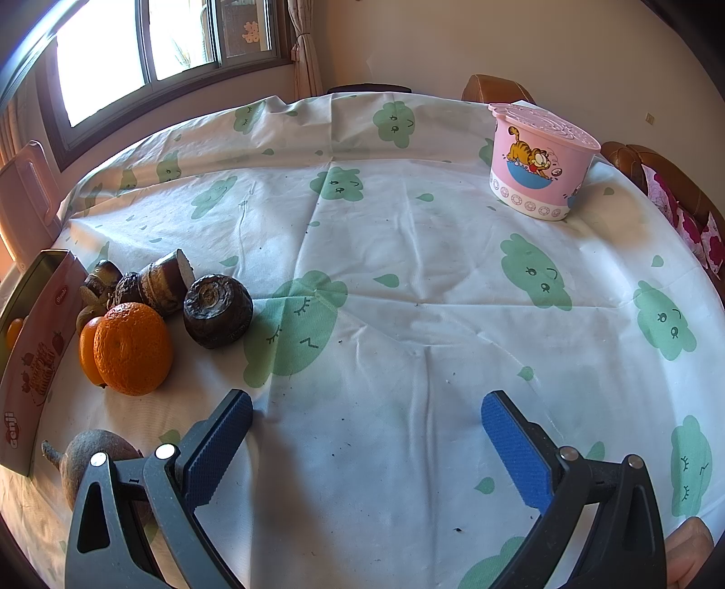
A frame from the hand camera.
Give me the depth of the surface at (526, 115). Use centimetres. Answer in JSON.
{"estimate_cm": 16.0}
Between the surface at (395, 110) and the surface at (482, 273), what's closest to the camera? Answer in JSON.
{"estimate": "surface at (482, 273)"}
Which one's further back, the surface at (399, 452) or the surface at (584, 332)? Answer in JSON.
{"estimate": "surface at (584, 332)"}
